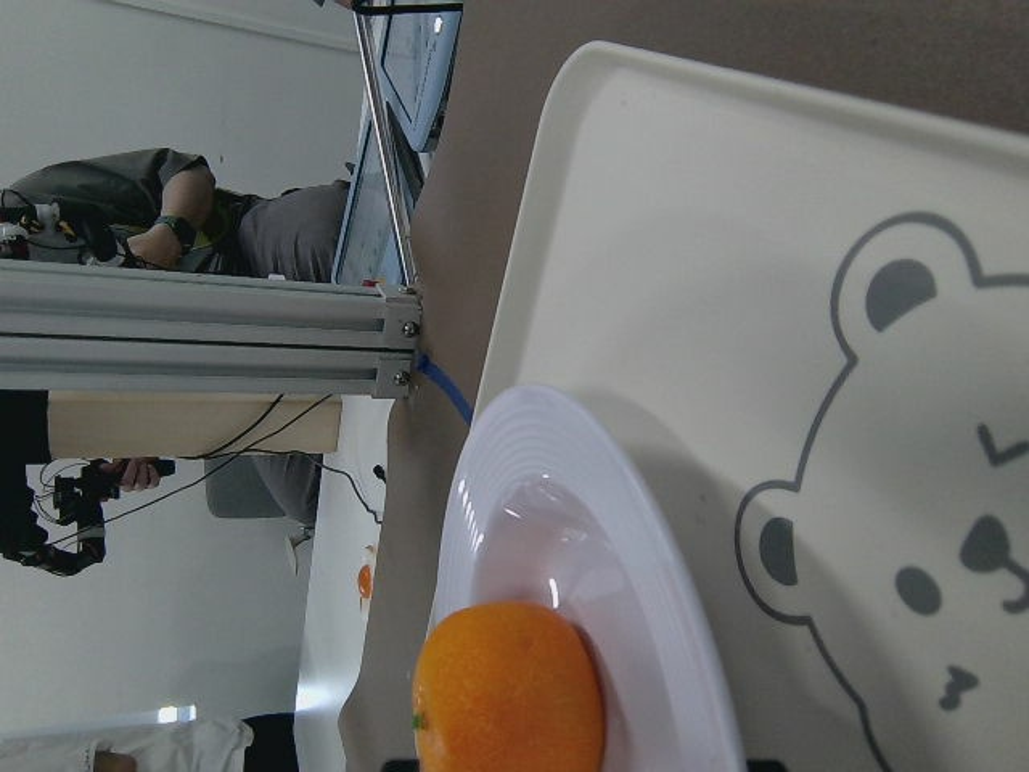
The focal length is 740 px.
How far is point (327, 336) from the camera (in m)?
0.44
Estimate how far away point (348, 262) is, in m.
0.98
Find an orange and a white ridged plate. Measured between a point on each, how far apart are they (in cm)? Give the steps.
Orange: pixel (484, 706), depth ~ 22.0 cm
White ridged plate: pixel (555, 523), depth ~ 25.9 cm
Gap in the image plane ~ 5.2 cm
Depth gap = 25.9 - 22.0 = 3.9 cm
Distance = sqrt(gap in the image plane**2 + depth gap**2) = sqrt(5.2**2 + 3.9**2) = 6.5 cm
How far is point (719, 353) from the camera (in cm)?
21.3
